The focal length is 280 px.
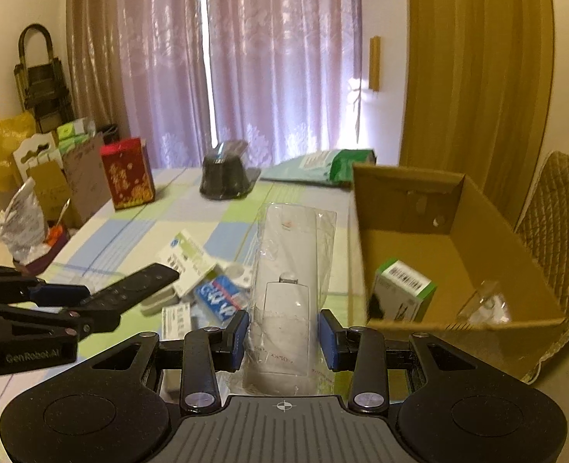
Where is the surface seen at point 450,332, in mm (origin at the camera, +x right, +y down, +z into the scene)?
(126, 74, 182)

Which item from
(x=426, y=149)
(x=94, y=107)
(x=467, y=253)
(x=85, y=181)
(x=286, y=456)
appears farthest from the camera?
(x=94, y=107)

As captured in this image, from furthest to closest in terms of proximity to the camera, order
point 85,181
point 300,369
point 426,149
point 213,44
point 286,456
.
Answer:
point 213,44 > point 85,181 > point 426,149 > point 300,369 > point 286,456

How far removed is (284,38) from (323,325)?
60.33 inches

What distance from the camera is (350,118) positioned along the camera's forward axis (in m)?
1.423

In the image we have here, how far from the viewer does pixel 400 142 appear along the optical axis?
704 millimetres

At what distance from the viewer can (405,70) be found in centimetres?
61.4

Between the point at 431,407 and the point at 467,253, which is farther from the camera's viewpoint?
the point at 467,253

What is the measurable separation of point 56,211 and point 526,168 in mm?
1848

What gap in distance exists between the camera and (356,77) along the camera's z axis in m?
1.287

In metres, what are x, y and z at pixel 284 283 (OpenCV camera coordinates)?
(0.000, 0.026, 0.145)

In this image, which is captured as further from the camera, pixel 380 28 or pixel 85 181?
pixel 85 181

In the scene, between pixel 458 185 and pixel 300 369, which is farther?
pixel 458 185

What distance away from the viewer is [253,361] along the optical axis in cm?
11.8

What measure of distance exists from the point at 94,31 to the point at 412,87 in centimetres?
186.3

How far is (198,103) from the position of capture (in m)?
1.462

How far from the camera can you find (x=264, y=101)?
145.9cm

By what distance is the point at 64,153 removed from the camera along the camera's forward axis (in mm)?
951

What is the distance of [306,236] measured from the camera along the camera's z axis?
0.168 metres

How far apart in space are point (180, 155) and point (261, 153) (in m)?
0.495

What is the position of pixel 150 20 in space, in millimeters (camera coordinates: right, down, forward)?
(-741, -1199, 1177)

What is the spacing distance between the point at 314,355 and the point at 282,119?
1.536 metres

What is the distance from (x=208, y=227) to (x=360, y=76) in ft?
3.900
